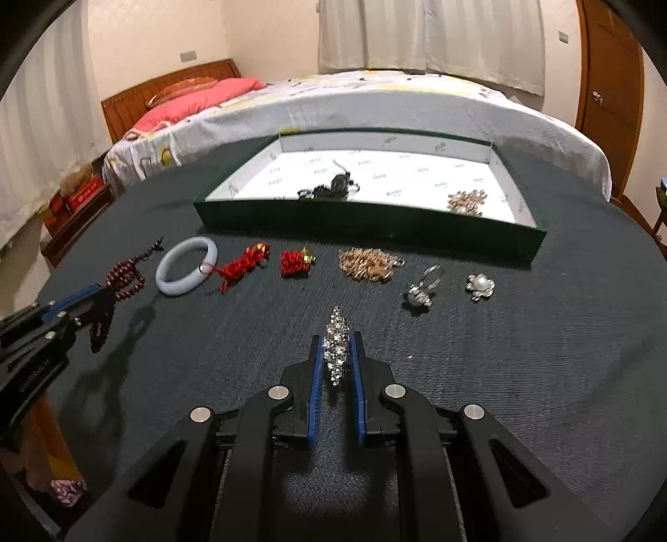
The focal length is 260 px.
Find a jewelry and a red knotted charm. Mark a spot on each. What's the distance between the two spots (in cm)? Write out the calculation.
Jewelry: pixel (371, 264), depth ≈ 18.2 cm
Red knotted charm: pixel (295, 262), depth ≈ 18.4 cm
Difference across the image ≈ 5.5 cm
Depth difference = 18.4 - 18.2 = 0.2 cm
Straight-line distance = √(difference across the image² + depth difference²) = √(5.5² + 0.2²) = 5.5 cm
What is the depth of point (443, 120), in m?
0.435
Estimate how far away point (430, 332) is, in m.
0.145
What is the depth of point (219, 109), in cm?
74.2
